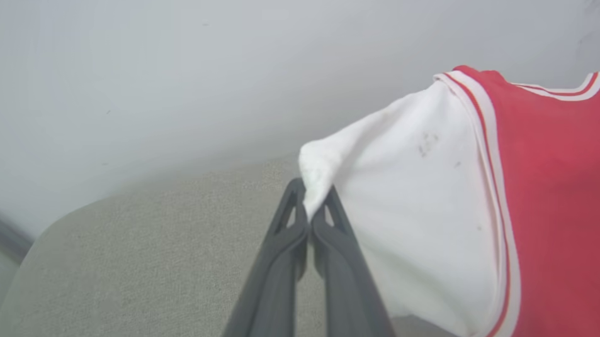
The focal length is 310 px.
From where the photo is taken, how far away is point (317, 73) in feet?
1.954

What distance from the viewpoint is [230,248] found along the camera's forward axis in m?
0.366

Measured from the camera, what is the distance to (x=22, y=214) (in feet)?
2.236

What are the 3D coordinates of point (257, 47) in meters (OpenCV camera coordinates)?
(-0.074, -0.213, 0.543)

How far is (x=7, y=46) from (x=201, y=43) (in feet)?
0.935

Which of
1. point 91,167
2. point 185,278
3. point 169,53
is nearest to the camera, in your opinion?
point 185,278

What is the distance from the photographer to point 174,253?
0.373 metres

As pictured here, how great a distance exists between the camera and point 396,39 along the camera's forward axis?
22.89 inches

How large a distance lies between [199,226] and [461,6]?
0.606 metres

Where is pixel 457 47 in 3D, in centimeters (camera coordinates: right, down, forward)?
(33.0, -25.5, 61.9)

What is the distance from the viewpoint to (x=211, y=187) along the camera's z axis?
461 mm

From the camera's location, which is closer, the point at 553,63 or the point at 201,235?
the point at 201,235

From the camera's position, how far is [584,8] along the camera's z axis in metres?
0.613

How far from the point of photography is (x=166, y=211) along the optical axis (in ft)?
1.423

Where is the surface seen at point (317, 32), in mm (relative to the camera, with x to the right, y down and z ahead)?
(31, -244, 545)

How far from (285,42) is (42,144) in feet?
1.599

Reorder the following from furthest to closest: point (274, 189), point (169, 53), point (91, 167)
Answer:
point (91, 167) > point (169, 53) > point (274, 189)

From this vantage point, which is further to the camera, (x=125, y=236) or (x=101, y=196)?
(x=101, y=196)

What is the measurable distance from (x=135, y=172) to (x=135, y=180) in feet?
0.072

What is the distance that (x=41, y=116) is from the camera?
0.548 meters

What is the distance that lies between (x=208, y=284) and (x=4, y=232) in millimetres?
652

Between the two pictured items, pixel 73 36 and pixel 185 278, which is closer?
pixel 185 278

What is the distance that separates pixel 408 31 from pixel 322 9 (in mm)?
178
